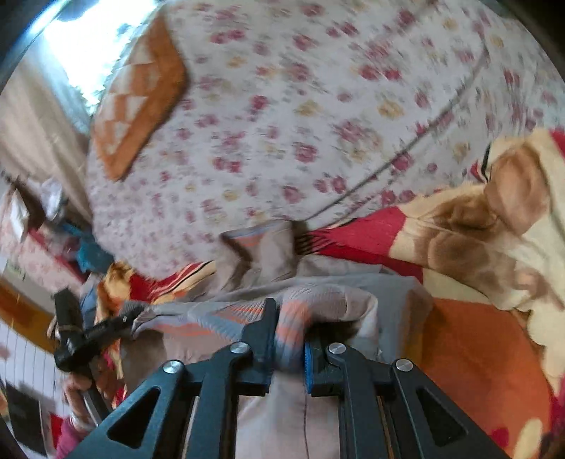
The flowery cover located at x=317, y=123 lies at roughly 0.24 metres from the camera.
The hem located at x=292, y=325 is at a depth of 0.09 metres.
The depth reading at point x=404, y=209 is 0.24 metres.
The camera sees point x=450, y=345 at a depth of 0.13 metres.
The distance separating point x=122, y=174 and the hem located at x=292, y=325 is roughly 0.59 metres.
